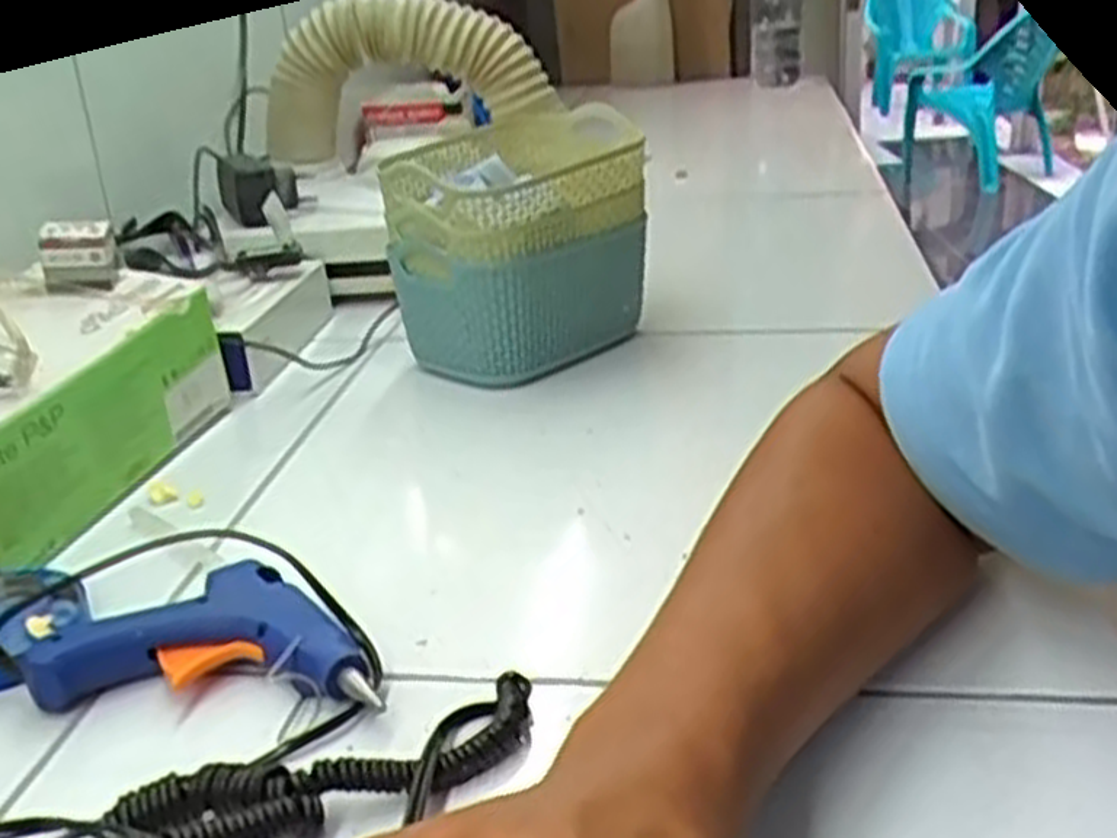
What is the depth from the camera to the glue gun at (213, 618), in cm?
44.9
